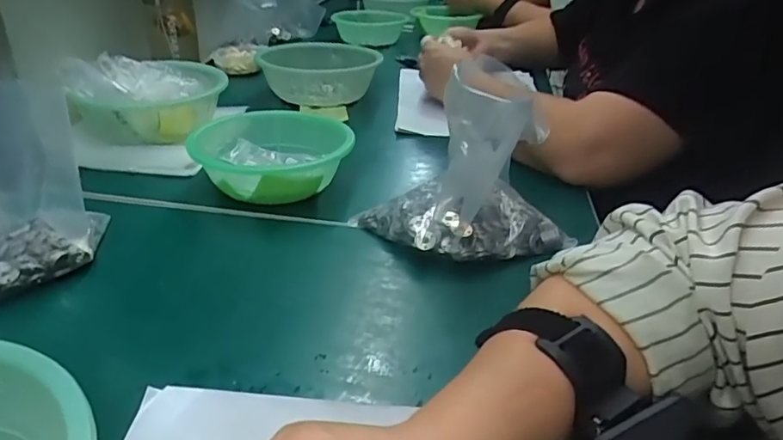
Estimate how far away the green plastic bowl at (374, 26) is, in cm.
116.9
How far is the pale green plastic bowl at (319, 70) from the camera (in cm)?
84.5
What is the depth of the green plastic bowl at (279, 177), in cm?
56.0
